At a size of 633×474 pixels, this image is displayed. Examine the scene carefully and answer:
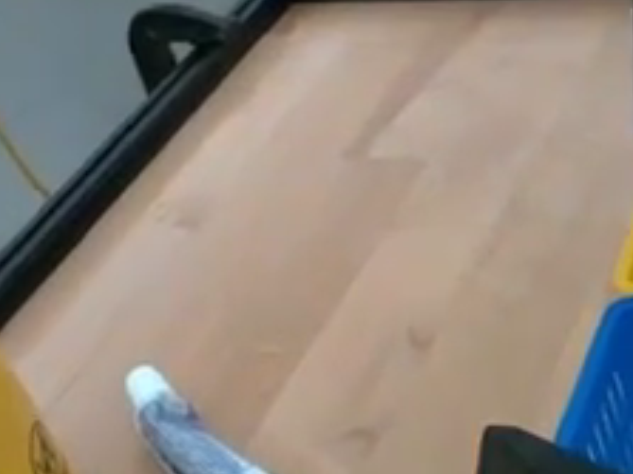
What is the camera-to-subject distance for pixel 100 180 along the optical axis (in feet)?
1.622

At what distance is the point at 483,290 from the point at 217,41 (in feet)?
0.870

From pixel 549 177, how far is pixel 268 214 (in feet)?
0.420

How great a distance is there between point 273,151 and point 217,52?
103mm

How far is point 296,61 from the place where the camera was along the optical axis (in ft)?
1.874

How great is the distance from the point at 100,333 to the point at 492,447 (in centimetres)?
33.4

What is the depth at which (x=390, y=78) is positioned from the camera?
531mm

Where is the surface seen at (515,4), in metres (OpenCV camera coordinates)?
(0.108, -0.130, 0.558)

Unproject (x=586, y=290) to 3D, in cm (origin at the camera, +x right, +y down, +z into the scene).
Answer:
(10.1, 2.2, 37.8)

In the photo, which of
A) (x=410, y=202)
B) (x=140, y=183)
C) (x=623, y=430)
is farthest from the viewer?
(x=140, y=183)

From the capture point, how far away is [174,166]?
1.689ft

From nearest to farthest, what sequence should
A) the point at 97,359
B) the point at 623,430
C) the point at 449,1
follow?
1. the point at 623,430
2. the point at 97,359
3. the point at 449,1

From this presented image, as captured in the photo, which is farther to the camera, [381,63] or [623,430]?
[381,63]

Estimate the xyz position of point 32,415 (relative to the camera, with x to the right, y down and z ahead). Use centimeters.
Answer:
(-9.4, 5.9, 29.2)

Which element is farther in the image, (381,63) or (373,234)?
(381,63)

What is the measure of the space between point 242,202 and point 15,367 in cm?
14.2

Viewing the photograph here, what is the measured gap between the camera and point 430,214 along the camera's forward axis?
433 mm

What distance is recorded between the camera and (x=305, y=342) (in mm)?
388

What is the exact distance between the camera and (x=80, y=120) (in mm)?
2370

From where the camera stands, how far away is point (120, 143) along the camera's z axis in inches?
20.38

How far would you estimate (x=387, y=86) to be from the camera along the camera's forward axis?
1.721 ft

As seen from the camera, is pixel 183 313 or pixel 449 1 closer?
pixel 183 313

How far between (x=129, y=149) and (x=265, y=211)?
100mm
